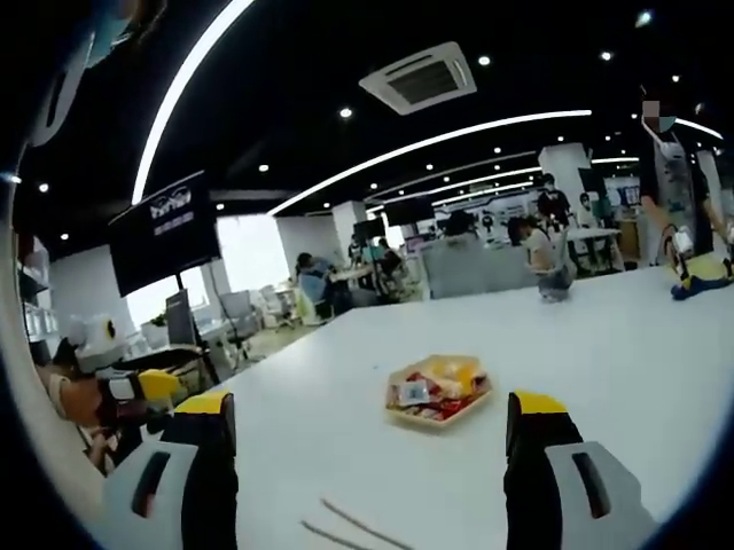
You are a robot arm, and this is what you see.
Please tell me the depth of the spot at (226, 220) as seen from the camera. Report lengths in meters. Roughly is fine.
4.6 m
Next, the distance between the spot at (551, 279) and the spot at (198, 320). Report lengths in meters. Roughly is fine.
3.0 m
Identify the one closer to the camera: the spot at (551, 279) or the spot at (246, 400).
The spot at (246, 400)
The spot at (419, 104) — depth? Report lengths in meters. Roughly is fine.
2.1 m
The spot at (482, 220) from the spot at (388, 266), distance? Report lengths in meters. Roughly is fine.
2.8 m
